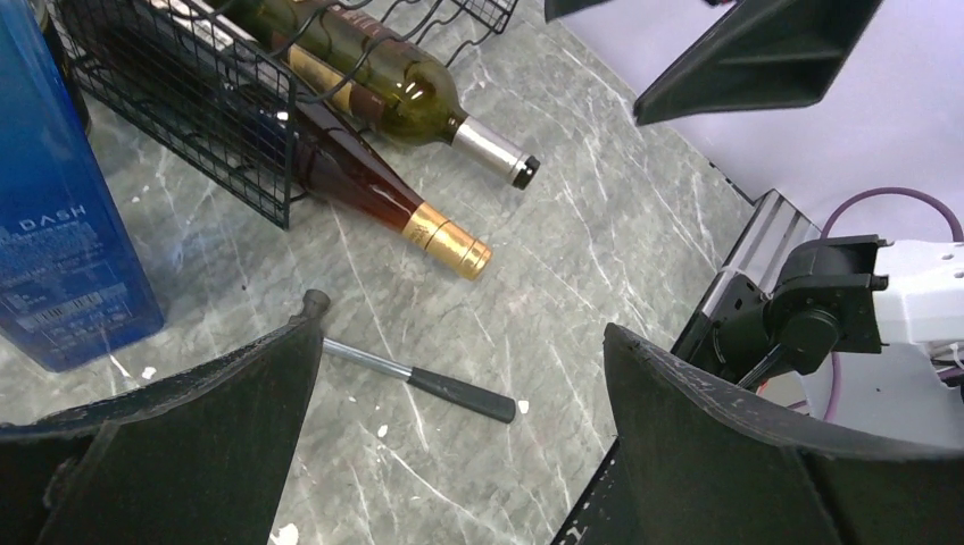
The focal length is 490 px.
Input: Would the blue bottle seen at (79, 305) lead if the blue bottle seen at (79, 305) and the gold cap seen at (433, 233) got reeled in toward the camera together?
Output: yes
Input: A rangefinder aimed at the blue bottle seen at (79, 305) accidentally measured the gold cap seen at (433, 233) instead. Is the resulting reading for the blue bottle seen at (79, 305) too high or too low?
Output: too high
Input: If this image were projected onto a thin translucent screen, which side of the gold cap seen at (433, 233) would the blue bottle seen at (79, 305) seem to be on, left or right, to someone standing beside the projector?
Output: left
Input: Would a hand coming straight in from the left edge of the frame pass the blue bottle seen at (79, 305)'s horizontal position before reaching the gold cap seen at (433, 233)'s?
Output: yes
